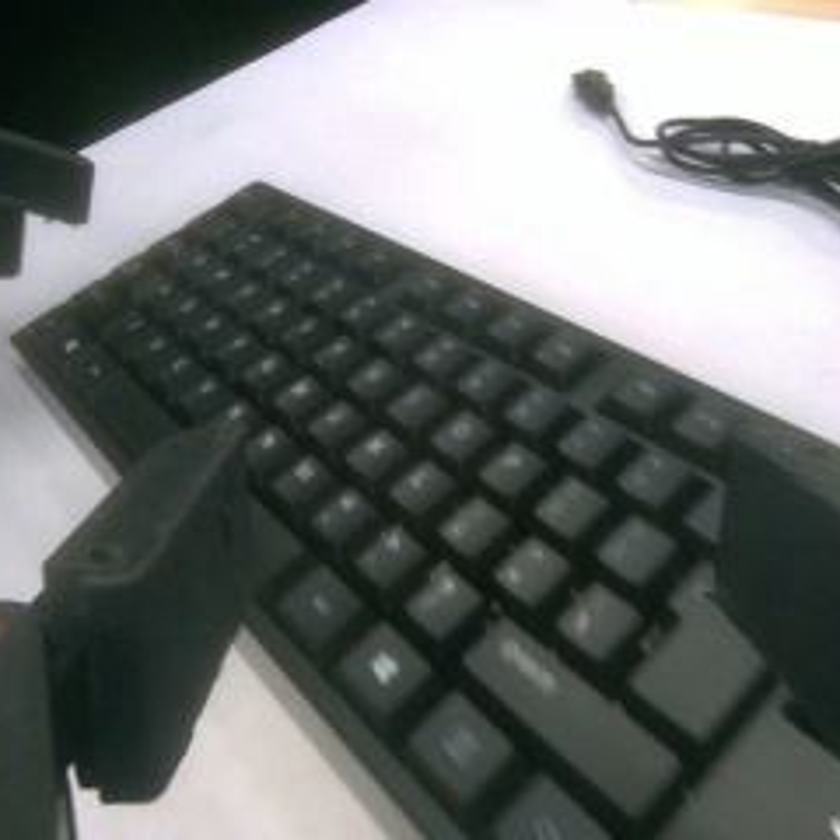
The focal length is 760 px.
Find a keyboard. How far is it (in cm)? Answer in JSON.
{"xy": [491, 621], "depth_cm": 16.8}
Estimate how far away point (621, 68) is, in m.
0.394
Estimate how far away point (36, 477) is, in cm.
26.2
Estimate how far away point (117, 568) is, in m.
0.067
